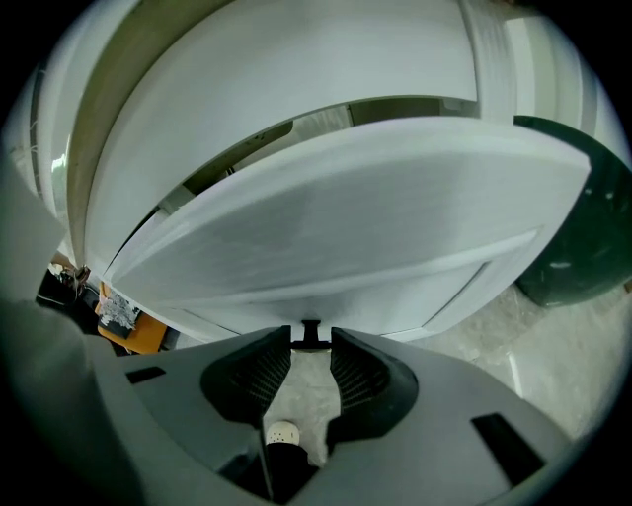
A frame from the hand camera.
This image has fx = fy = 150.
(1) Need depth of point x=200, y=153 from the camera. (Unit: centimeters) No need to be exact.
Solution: 7 cm
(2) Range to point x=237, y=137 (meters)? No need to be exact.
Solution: 0.08 m
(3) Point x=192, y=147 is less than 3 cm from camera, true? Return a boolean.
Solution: false
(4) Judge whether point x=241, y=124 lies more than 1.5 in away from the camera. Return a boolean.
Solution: true
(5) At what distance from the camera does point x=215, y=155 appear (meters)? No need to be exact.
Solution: 0.09 m
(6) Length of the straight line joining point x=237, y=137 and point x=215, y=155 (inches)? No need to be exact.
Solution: 1 in
